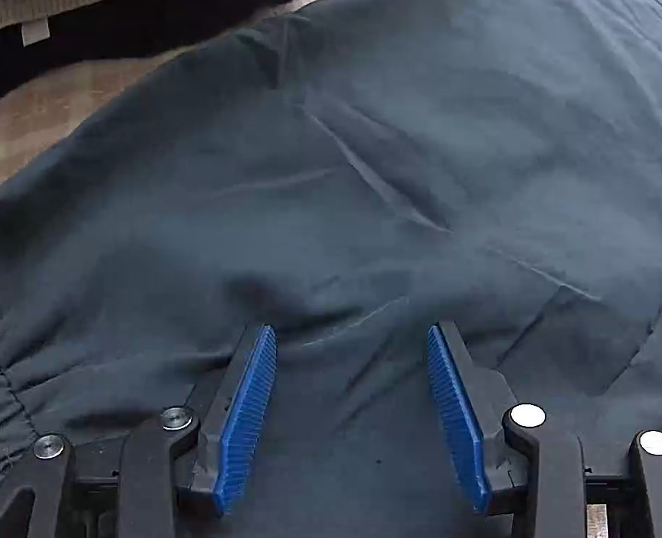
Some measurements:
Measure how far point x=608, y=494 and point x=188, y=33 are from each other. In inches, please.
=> 8.9 in
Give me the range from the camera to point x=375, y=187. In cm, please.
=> 16.3 cm
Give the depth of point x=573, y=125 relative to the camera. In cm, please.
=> 19.5 cm
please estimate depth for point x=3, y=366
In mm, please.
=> 118 mm
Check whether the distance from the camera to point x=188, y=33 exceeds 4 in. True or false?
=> True
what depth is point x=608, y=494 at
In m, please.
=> 0.066 m
